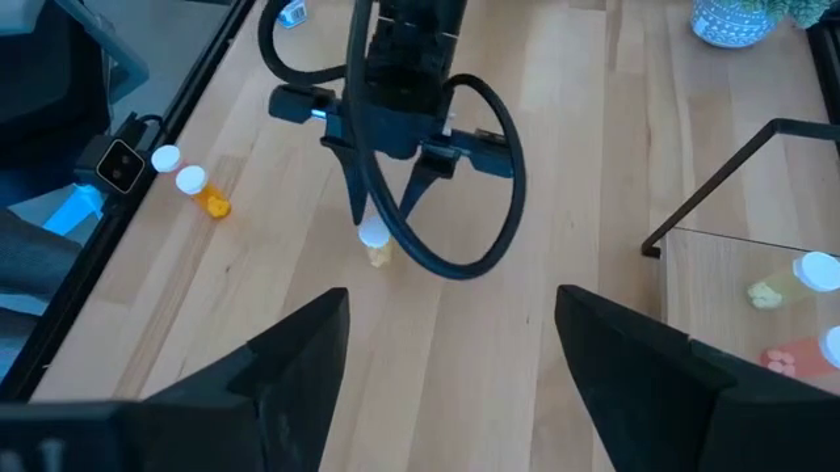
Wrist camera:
The separation between the fingertips and the yellow bottle at pixel (377, 243) measures 26 cm.
